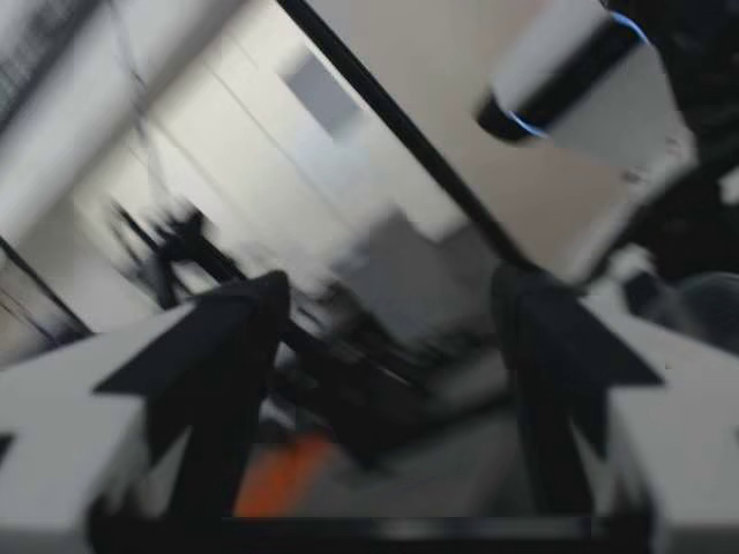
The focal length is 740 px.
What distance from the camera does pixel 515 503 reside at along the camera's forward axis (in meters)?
0.599

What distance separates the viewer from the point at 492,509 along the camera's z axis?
2.011 ft
